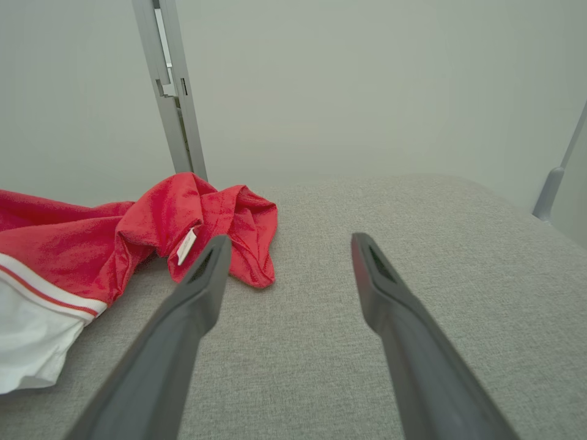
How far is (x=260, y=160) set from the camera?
749 millimetres

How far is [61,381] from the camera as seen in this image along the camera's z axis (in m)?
0.195

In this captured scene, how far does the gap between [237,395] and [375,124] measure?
67.6 centimetres

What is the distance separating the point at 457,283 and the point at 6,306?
0.340 meters

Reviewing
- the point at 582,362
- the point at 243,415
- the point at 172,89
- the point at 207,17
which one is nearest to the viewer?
the point at 243,415

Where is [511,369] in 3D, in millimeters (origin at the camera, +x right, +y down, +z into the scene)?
(149, 102, 209)

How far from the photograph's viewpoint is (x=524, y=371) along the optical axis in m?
0.208

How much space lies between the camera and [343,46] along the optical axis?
2.091ft

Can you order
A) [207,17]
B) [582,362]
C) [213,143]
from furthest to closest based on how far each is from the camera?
[213,143], [207,17], [582,362]

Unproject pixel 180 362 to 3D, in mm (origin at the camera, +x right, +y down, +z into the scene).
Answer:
(-26, 32, 67)

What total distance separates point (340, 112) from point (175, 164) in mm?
419

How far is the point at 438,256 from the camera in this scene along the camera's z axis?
30.8 cm

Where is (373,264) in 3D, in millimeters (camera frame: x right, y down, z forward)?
(24, 13, 92)

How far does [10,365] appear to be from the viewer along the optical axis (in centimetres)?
16.3

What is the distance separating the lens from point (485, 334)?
23.2cm

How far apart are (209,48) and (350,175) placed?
0.441 m

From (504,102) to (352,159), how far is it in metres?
0.378

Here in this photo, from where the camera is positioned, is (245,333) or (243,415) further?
(245,333)

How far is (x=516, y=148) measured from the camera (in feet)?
2.599

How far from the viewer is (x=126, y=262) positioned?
0.244 m

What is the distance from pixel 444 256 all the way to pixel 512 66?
2.096ft

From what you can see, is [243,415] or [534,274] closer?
[243,415]

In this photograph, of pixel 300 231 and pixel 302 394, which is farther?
pixel 300 231
